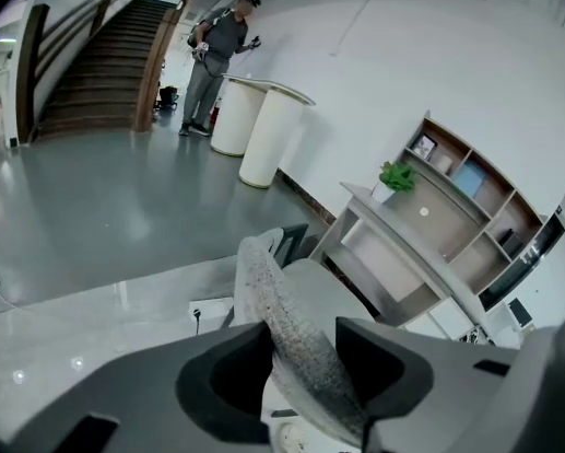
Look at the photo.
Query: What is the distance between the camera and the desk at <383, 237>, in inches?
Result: It's roughly 25.3 inches from the lens.
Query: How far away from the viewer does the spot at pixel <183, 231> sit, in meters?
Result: Roughly 0.748 meters from the viewpoint.
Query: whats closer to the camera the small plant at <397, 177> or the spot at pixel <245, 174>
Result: The small plant at <397, 177> is nearer.
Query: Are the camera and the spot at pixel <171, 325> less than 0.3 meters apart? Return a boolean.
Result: False
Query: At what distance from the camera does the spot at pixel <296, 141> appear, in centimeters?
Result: The depth is 148.7 centimeters.
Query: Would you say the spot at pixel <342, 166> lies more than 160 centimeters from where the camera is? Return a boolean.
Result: False
